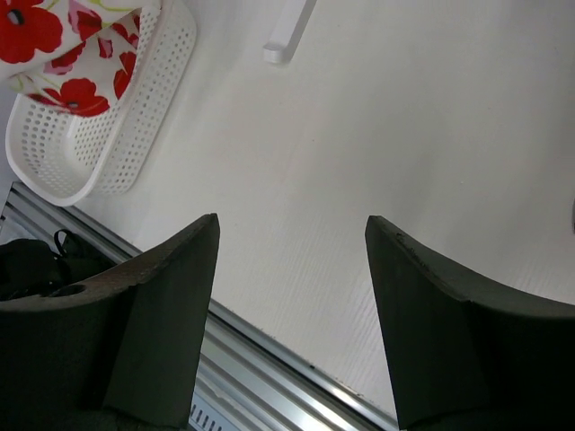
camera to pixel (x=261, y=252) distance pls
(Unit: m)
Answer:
Estimated at 0.442 m.
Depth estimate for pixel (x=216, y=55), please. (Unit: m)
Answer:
0.542 m, roughly.
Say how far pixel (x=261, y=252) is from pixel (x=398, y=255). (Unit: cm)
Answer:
Around 34.3 cm.
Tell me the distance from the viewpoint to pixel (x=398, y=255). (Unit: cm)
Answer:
Somewhere near 10.8 cm.
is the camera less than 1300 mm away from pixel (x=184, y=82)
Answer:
Yep
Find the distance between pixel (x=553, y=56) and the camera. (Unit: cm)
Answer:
35.5 cm or so.
